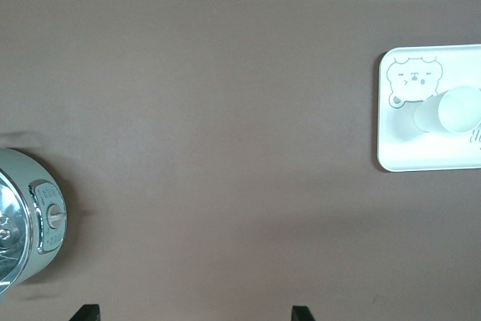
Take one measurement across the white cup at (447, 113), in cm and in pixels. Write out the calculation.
Physical size ≈ 6.6 cm
Endpoints: (447, 90), (447, 132)
Apparent size = 132 − 90 = 42 px
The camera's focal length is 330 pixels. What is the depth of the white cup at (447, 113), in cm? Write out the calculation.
Depth = focal length × physical size / apparent size = 330 × 6.6 / 42 = 51.9 cm
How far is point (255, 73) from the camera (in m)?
0.590
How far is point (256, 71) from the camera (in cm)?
58.9
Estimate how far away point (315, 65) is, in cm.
58.9
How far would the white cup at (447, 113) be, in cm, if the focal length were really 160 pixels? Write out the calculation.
Depth = focal length × physical size / apparent size = 160 × 6.6 / 42 = 25.1 cm
